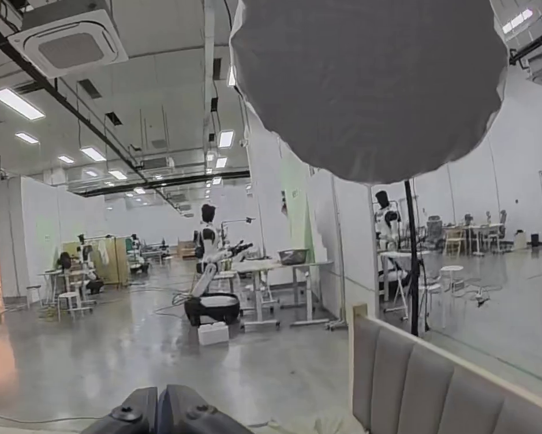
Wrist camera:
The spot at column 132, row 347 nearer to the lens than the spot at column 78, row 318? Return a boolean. True
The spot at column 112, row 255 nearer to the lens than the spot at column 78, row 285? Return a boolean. False
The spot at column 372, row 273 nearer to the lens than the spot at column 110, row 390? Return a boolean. False
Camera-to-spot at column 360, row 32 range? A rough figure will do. Roughly 0.8 m
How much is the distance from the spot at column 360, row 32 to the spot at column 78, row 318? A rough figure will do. Roughly 5.4 m
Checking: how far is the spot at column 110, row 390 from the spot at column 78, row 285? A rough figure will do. Roughly 4.0 m
